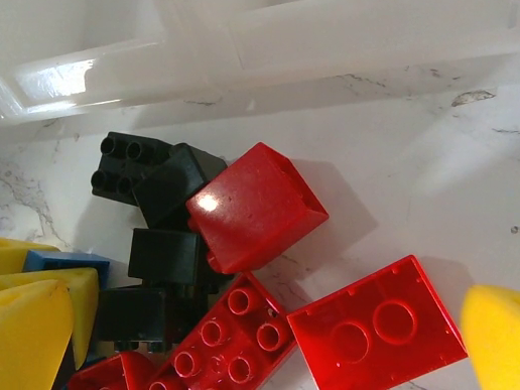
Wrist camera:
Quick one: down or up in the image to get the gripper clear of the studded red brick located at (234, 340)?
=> up
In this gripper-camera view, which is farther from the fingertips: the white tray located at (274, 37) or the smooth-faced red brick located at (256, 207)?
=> white tray
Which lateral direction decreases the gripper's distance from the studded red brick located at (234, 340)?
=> left
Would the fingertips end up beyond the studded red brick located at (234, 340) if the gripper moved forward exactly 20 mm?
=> no
